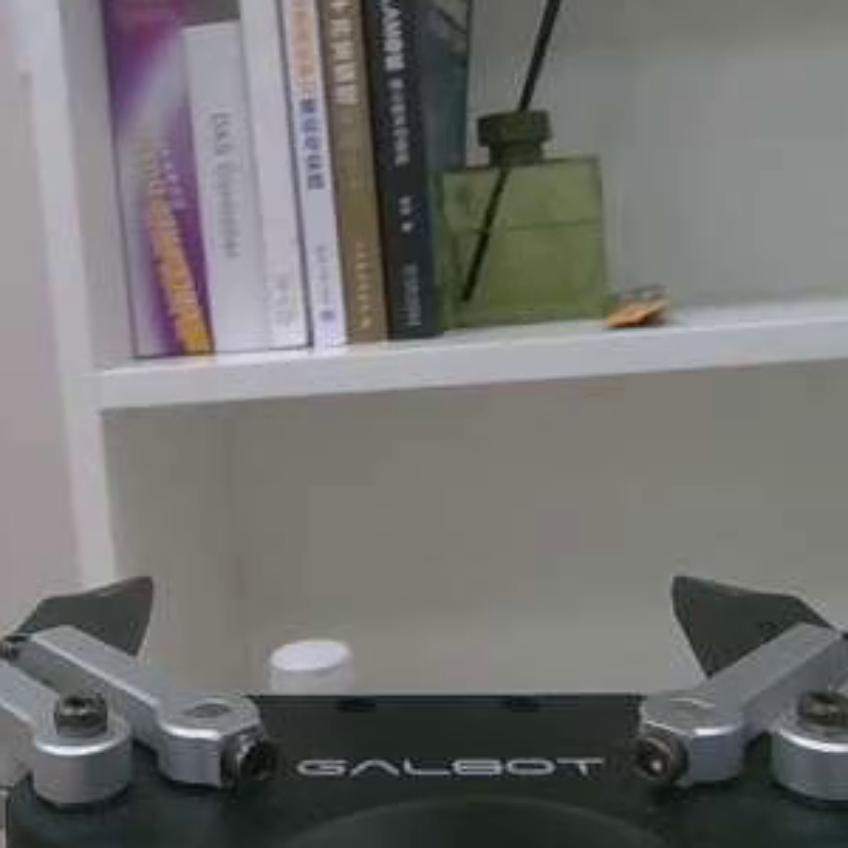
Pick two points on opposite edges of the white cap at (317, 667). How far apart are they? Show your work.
Real size ≈ 4.0 cm
Opposite edges: (267, 667), (351, 667)
Size in the image = 351 − 267 = 84 px
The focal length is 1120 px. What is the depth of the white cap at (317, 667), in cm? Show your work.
Distance from the camera = focal length × real size ÷ size in the image = 1120 × 4.0 ÷ 84 = 53.3 cm
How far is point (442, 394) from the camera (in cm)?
75.4
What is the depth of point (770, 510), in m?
0.734
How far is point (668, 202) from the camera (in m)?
0.725
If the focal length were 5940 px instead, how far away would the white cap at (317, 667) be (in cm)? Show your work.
Distance from the camera = focal length × real size ÷ size in the image = 5940 × 4.0 ÷ 84 = 282.9 cm
